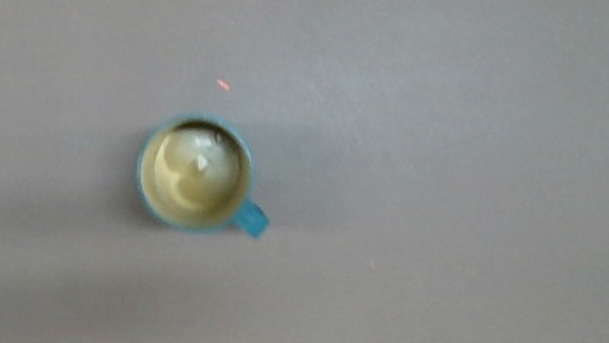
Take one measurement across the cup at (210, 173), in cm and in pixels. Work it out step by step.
Real size ≈ 9.3 cm
Opposite edges: (138, 166), (251, 178)
Apparent size = √((251 − 138)² + (178 − 166)²) = 114 px
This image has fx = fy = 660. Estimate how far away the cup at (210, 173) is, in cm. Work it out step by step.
Distance = focal length × real size ÷ apparent size = 660 × 9.3 ÷ 114 = 53.8 cm
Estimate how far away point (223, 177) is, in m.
0.55
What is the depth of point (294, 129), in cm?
55.5
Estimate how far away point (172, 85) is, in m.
0.56
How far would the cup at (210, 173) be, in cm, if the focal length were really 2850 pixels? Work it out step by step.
Distance = focal length × real size ÷ apparent size = 2850 × 9.3 ÷ 114 = 232.5 cm
